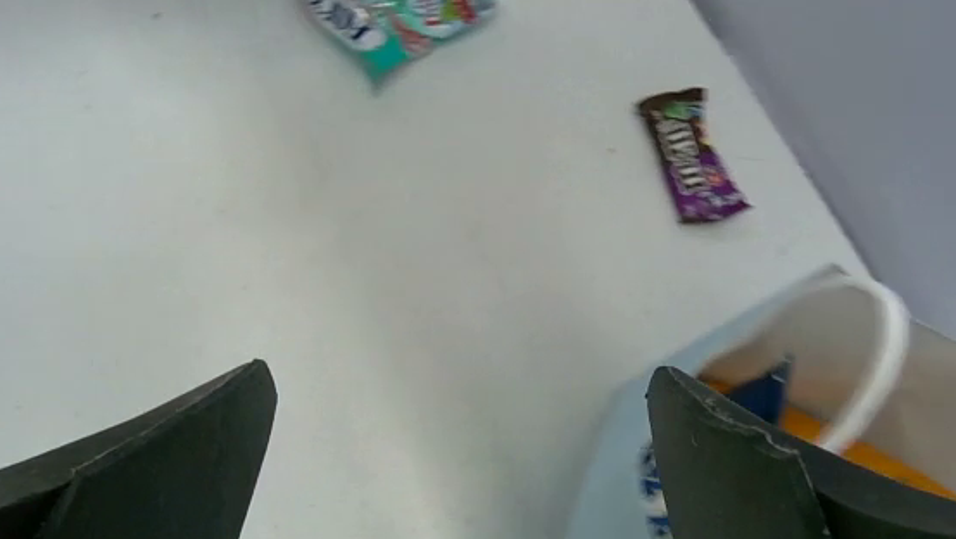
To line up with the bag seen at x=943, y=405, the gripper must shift right.
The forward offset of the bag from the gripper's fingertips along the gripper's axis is 93 millimeters.
